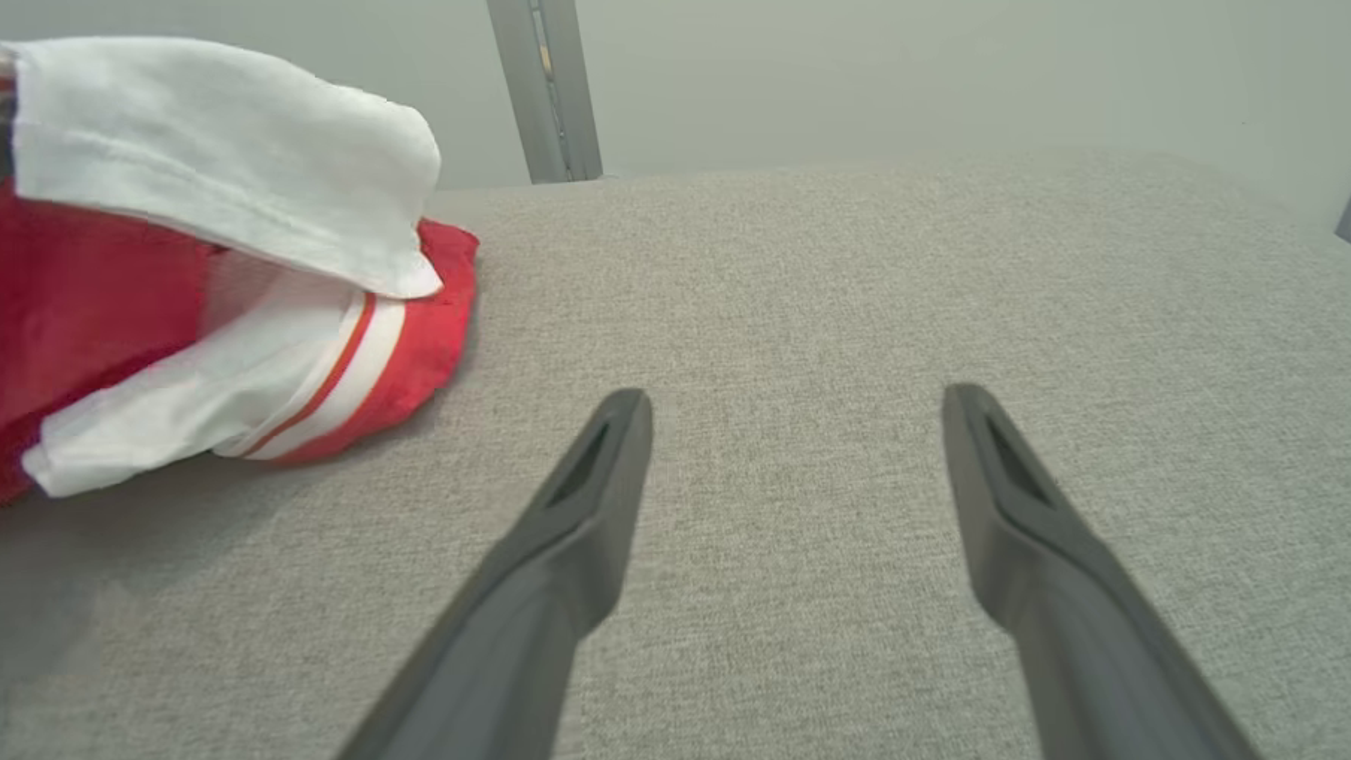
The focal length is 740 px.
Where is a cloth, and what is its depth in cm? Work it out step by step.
Location: (181, 133)
Edges: (192, 234), (242, 49)
Apparent size = √((242 - 192)² + (234 - 49)²) = 192 px
True size ≈ 5.5 cm
Distance = focal length · true size / apparent size = 740 · 5.5 / 192 = 21.2 cm
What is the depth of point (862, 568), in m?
0.21
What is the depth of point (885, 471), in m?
0.24
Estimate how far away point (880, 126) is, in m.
0.78
